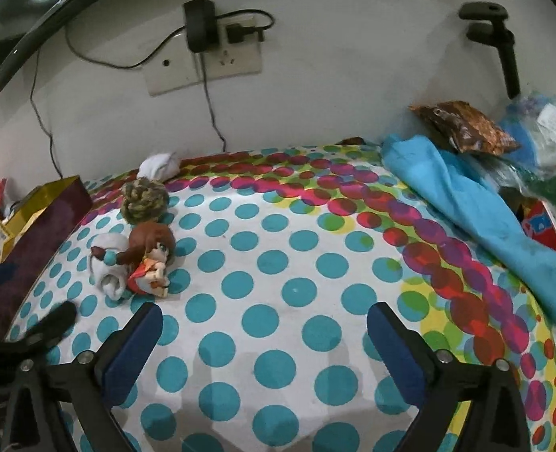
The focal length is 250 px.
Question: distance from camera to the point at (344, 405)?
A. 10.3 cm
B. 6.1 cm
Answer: A

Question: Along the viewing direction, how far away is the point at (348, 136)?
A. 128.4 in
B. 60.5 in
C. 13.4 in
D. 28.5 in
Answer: C

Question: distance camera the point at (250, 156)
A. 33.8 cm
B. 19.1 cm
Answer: A

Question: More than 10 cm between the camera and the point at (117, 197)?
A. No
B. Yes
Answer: B

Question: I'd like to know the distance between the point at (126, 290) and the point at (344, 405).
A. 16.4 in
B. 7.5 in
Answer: B

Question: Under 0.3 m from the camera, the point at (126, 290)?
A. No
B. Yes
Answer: B

